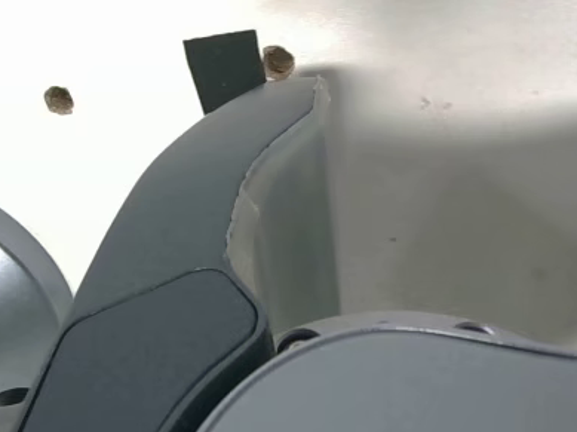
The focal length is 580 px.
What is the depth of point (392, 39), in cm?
14.7
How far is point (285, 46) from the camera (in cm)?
15.1
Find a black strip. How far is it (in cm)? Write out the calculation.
Position in the image: (223, 70)
Edge pixels: (193, 77), (261, 63)
Size in the image = √((261 - 193)² + (77 - 63)²) = 69 px
Physical size ≈ 1.9 cm
Distance = focal length · physical size / size in the image = 580 · 1.9 / 69 = 16.0 cm
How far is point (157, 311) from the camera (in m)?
0.072
